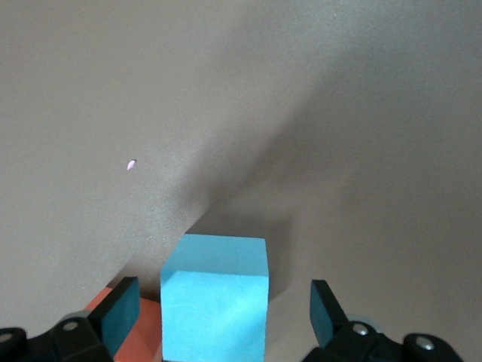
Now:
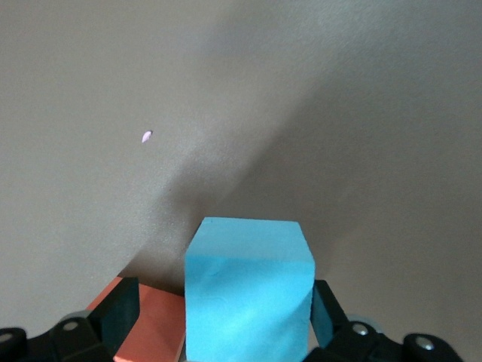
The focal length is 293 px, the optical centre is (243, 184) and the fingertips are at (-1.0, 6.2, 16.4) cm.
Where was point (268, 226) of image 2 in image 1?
[237, 243]
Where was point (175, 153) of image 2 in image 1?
[156, 179]
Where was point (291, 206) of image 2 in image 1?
[261, 223]
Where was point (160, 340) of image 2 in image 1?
[142, 343]
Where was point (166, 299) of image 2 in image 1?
[147, 307]
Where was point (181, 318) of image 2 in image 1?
[158, 323]
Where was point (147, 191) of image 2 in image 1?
[132, 212]
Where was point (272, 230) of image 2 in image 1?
[239, 246]
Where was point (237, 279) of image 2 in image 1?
[204, 290]
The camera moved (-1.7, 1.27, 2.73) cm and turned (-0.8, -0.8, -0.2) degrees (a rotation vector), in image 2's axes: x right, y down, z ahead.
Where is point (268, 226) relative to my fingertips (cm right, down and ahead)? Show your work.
In image 1: (237, 243)
Lens distortion: small
Corrected for the turn = (237, 243) rotated by (0.8, 0.8, 0.2) degrees = (241, 239)
Shift in x = 241 − 268 = -27 px
Pixels from centre = 241 − 243 = -2 px
Depth = (focal length × move right − pixels from centre × move ahead) ÷ shift = (293 × (-1.7) − (-2) × 2.73) ÷ (-27) = (-498.1 − (-5.46)) ÷ (-27) = -492.64 ÷ (-27) = 18.2 cm
Right of the camera = (x − centre x) × depth ÷ focal length = (268 − 243) × 18.2 ÷ 293 = 1.6 cm
Down from the camera = (y − centre y) × depth ÷ focal length = (226 − 184) × 18.2 ÷ 293 = 2.6 cm
Offset = (right, down, depth) − fingertips = (1.6, 2.6, 18.2) − (-1.0, 6.2, 16.4) = (2.6, -3.6, 1.8) cm
If I closed now, would that point be between the fingertips? no
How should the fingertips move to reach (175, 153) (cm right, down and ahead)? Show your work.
In image 1: (156, 179)
Lens distortion: small
Corrected for the turn = (156, 179) rotated by (0.8, 0.8, 0.2) degrees = (160, 175)
Shift in y = 175 − 153 = 22 px
Pixels from centre = 175 − 184 = -9 px
Depth = (focal length × move down − pixels from centre × move ahead) ÷ shift = (293 × 1.27 − (-9) × 2.73) ÷ 22 = (372.11 − (-24.57)) ÷ 22 = 396.68 ÷ 22 = 18.0 cm
Right of the camera = (x − centre x) × depth ÷ focal length = (175 − 243) × 18.0 ÷ 293 = -4.2 cm
Down from the camera = (y − centre y) × depth ÷ focal length = (153 − 184) × 18.0 ÷ 293 = -1.9 cm
Offset = (right, down, depth) − fingertips = (-4.2, -1.9, 18.0) − (-1.0, 6.2, 16.4) = (-3.2, -8.1, 1.6) cm
If I closed now, would that point be between the fingertips? no
